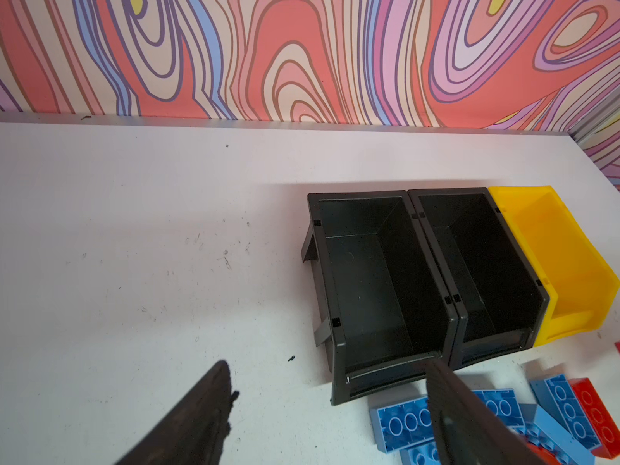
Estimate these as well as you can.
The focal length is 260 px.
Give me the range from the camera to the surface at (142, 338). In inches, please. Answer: 10.2 in.
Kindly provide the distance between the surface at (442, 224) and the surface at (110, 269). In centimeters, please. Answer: Somewhere around 40.8 cm.
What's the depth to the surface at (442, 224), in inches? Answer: About 14.4 in.
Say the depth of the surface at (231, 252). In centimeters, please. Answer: Looks like 31.4 cm.
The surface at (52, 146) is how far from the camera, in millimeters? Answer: The camera is 345 mm from the surface at (52, 146).
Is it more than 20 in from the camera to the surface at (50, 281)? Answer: nope
